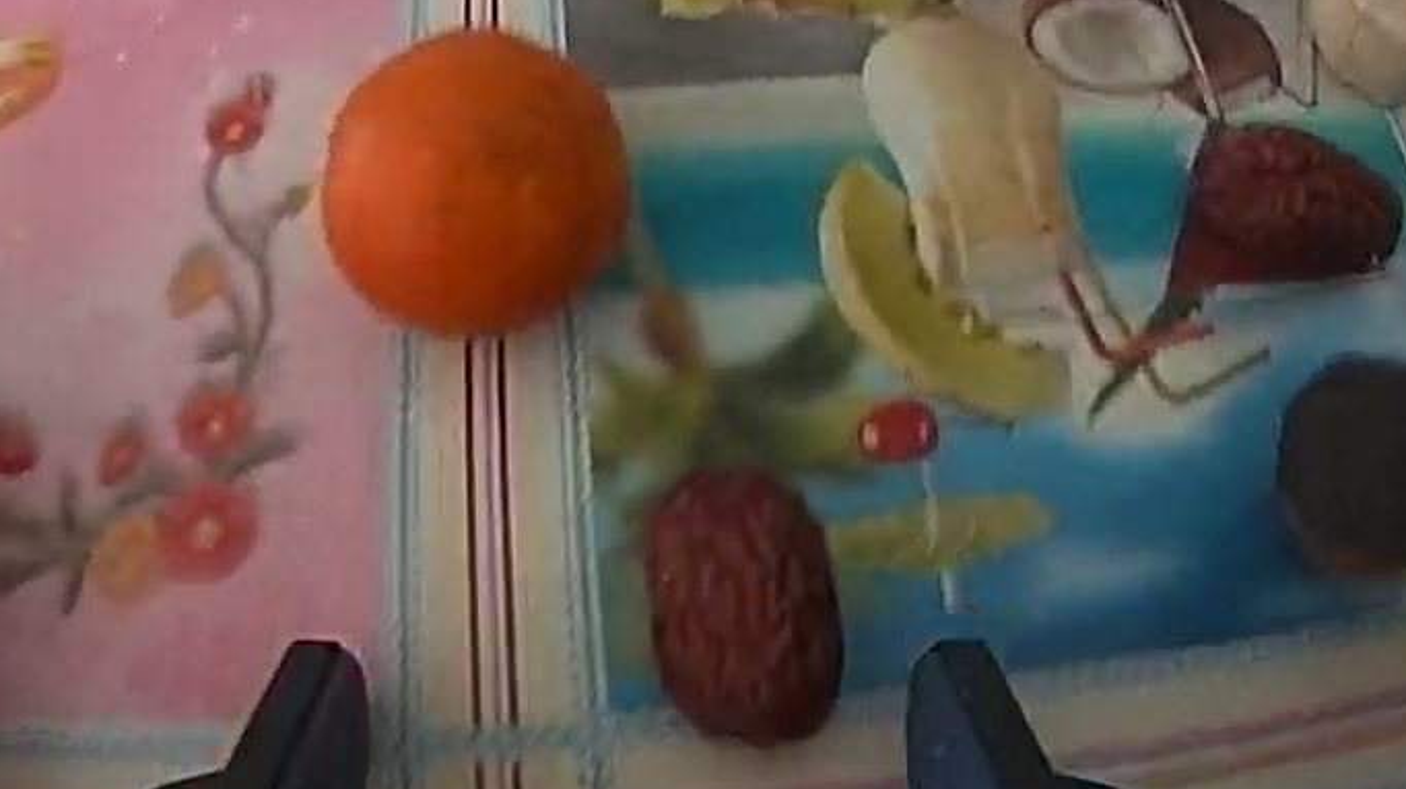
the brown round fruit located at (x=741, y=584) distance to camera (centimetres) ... 12
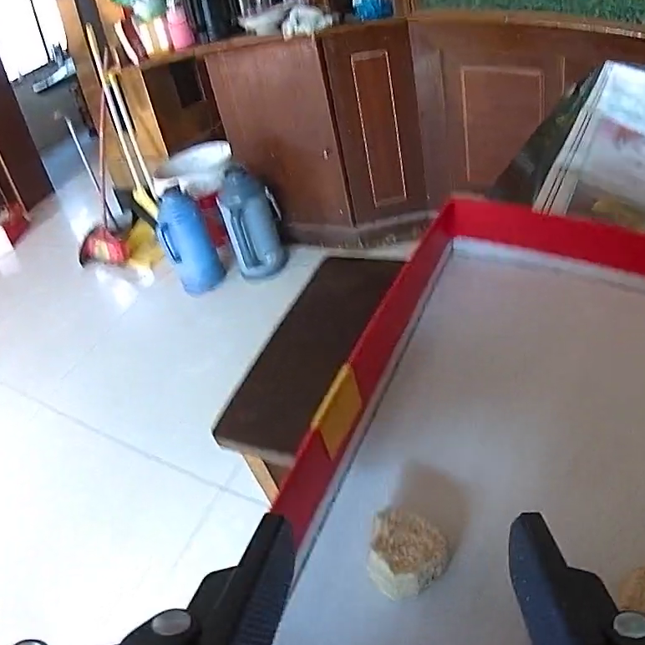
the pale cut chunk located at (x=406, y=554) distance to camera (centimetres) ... 13
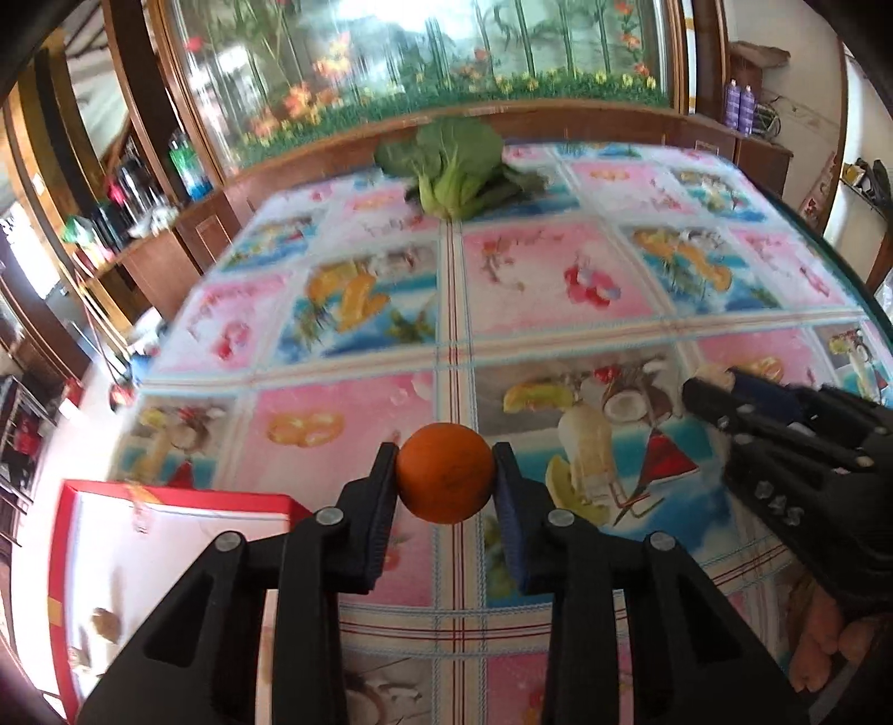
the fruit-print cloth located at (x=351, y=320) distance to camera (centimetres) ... 24
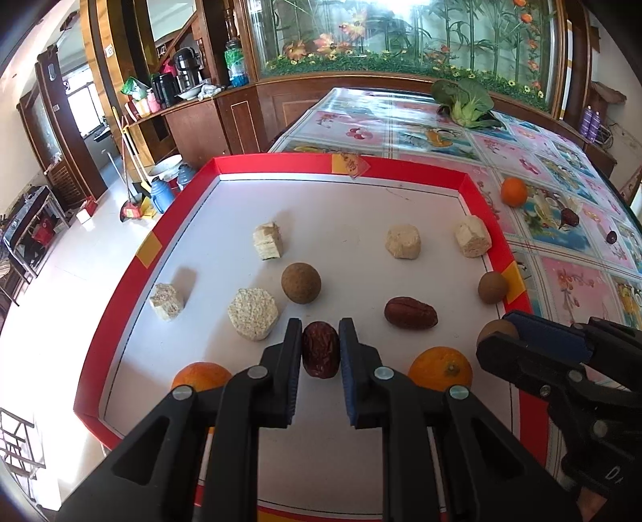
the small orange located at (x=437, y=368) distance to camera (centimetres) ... 9
